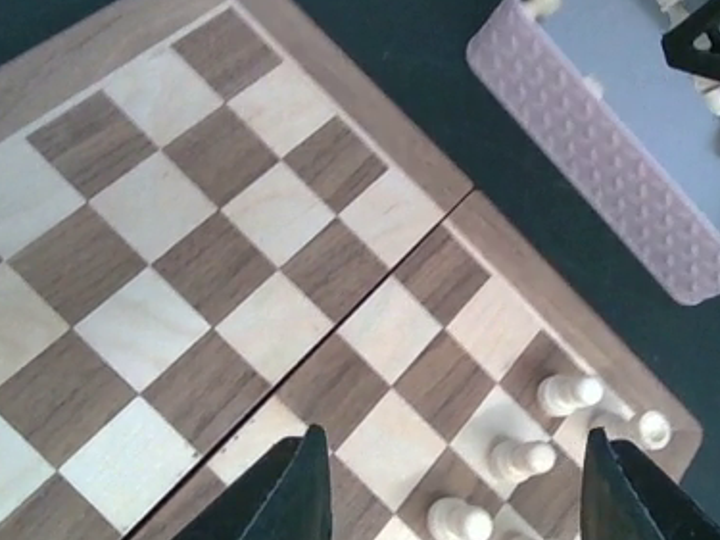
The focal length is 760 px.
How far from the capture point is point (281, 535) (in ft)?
0.247

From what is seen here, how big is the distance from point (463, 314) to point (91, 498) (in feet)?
0.454

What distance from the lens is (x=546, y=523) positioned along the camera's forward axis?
0.277 meters

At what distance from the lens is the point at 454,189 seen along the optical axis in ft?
0.992

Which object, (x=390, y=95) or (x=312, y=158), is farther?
(x=390, y=95)

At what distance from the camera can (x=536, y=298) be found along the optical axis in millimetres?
299

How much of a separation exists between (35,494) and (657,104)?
1.068 feet

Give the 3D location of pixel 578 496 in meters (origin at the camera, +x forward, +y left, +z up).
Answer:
(0.282, -0.083, -0.086)

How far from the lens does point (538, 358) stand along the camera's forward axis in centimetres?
29.3

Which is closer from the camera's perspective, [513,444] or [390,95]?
[513,444]

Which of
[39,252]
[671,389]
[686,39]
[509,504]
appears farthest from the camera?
[671,389]

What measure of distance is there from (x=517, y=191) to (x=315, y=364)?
133 mm

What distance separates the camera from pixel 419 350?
11.01 inches

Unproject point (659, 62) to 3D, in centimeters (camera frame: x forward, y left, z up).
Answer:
(38.7, -16.3, 11.2)

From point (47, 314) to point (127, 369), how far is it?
3.0 centimetres

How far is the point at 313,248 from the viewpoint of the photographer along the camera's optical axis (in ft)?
0.915

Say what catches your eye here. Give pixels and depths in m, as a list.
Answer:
- board (123, 250): 0.261 m

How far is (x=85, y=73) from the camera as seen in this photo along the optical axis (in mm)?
274
